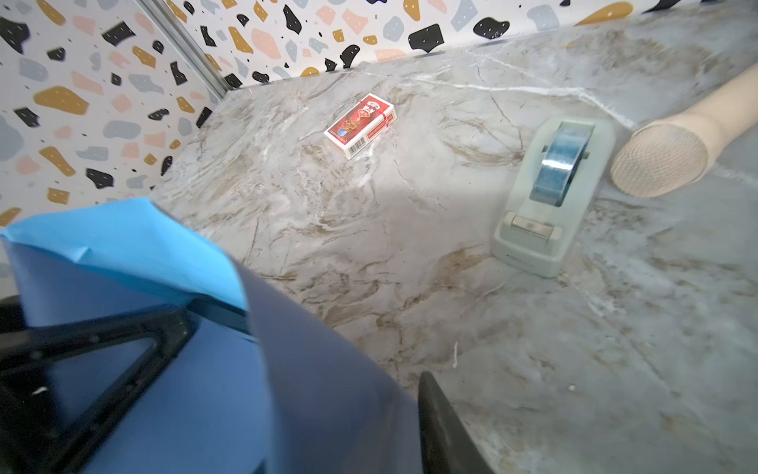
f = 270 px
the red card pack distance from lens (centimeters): 36
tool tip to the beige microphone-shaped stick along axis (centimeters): 12
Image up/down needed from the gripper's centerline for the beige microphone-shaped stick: up
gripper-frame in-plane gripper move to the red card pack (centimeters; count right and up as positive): +0, +6
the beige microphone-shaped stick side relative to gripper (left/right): right
